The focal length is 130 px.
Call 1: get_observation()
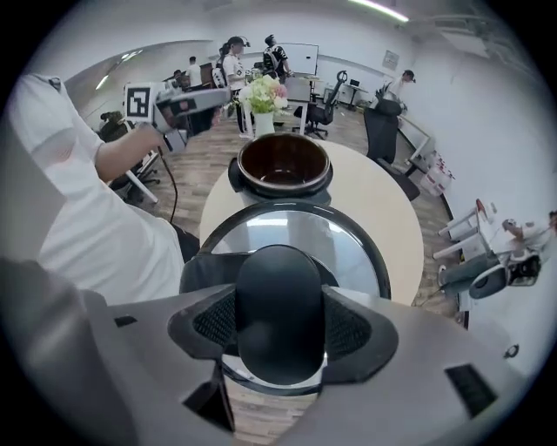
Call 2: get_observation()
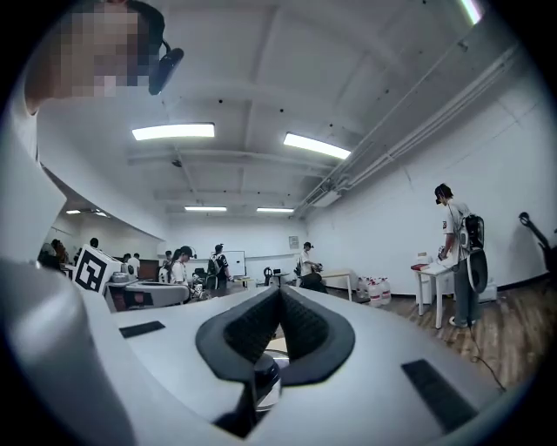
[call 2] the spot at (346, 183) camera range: 3018 mm
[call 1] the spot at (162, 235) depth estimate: 378 mm
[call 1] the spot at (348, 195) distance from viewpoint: 524 mm
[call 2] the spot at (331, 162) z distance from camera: 3277 mm
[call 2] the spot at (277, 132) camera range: 2421 mm
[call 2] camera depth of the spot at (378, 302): 2100 mm
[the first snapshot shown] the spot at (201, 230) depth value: 439 mm
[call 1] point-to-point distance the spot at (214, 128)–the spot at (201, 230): 2996 mm
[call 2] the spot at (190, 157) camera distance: 2454 mm
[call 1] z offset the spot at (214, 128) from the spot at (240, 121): 412 mm
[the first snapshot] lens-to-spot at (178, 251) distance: 362 mm
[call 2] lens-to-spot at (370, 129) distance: 2310 mm
